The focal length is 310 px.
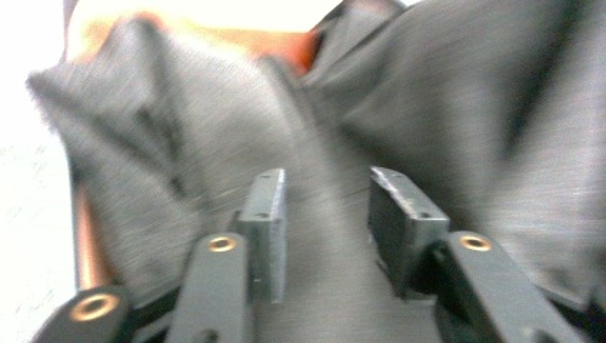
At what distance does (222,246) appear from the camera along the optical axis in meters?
0.068

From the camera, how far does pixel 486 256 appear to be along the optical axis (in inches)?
2.55

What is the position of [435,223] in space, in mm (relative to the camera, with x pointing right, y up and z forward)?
(32, -13, 75)

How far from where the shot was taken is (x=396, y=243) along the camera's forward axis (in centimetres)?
8.3

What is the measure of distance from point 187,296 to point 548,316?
5.9 centimetres

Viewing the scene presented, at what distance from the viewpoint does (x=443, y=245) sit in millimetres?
74

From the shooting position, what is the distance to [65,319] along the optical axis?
0.050 metres

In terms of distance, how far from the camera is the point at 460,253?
0.218ft

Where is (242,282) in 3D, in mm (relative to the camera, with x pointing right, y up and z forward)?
(-11, -20, 57)

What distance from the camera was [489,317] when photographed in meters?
0.050

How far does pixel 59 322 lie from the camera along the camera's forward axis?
4.9cm

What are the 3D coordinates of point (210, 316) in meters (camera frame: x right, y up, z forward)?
(-0.015, -0.023, 0.049)

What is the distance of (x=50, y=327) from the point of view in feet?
0.158
